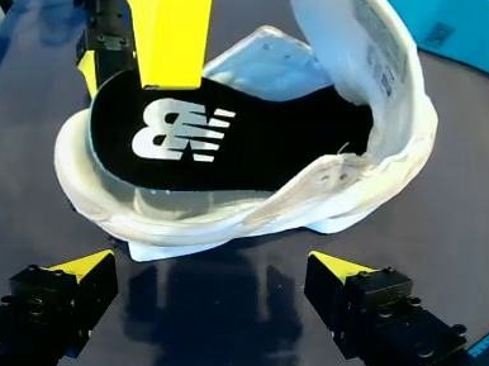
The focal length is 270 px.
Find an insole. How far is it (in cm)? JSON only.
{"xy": [212, 136], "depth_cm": 13.9}
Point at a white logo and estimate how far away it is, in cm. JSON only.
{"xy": [175, 120], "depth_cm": 12.7}
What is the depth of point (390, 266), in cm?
18.3
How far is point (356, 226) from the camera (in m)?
0.20
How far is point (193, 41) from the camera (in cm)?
8.3
